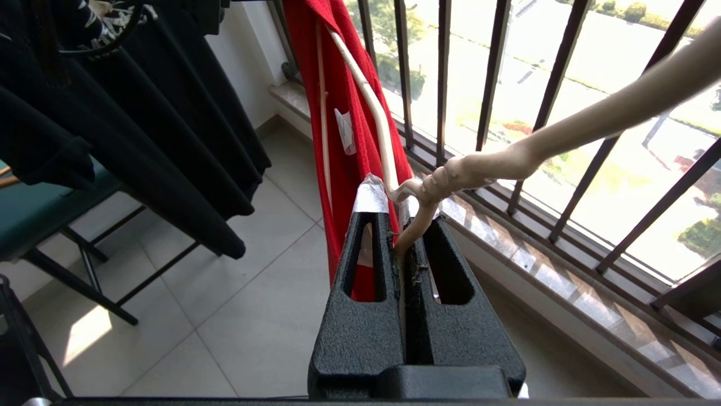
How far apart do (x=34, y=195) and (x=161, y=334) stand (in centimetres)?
71.3

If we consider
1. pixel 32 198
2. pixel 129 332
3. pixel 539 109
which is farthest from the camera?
pixel 129 332

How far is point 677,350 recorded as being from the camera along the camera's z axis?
81.9 cm

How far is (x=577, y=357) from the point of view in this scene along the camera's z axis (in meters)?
1.076

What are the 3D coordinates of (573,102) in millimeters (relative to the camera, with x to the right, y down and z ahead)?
(402, -193, 686)

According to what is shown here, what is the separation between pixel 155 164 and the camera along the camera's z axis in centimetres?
60.3

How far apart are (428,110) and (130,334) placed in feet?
4.885

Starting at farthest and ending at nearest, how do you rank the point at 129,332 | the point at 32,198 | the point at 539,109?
the point at 129,332 > the point at 32,198 > the point at 539,109

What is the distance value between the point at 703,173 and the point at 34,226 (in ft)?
5.107

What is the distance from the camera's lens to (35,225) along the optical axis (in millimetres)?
1028

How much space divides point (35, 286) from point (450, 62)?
2161mm

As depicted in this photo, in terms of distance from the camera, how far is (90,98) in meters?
0.508

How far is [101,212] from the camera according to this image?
1837 millimetres

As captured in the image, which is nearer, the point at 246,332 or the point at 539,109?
the point at 539,109

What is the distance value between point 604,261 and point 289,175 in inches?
51.24

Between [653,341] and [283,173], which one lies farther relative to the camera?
[283,173]

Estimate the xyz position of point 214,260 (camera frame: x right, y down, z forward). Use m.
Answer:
(-0.647, 0.248, 1.594)

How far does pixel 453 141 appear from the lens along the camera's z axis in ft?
3.556

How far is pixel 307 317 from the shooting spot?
135.4 cm

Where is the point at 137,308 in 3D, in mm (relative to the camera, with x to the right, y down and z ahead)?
(-982, 453, 1572)

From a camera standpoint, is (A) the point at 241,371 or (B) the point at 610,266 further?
(A) the point at 241,371

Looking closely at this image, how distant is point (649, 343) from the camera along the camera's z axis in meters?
0.849

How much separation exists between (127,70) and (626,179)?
0.913 meters
